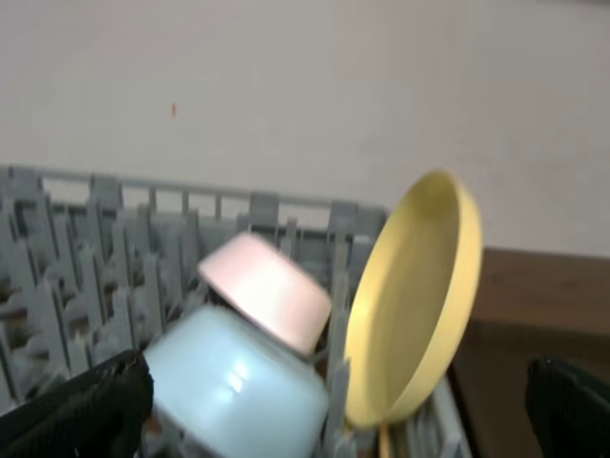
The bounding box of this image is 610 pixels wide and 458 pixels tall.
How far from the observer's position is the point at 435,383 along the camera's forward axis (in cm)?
21.7

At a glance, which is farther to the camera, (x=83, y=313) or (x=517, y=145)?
(x=517, y=145)

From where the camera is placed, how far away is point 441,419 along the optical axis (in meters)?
0.212

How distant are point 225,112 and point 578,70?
1.637ft

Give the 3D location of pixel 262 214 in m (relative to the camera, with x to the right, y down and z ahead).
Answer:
(-0.053, -0.019, 0.535)

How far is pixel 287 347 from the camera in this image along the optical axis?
308 millimetres

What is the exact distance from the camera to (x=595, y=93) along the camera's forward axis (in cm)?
55.2

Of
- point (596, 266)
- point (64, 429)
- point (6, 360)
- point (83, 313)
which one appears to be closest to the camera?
point (64, 429)

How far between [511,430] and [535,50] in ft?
1.588

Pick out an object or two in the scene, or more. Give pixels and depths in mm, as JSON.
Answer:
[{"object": "plate", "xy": [414, 305], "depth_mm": 314}]

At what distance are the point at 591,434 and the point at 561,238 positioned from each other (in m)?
0.677

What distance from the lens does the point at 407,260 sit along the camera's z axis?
0.352 meters

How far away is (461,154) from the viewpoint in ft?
1.962

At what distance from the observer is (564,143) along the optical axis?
58.0cm

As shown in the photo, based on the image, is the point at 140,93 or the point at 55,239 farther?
the point at 140,93

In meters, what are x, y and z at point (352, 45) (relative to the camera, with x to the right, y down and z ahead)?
(0.065, -0.248, 0.553)

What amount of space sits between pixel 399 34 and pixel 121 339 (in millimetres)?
488

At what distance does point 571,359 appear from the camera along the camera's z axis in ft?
1.343
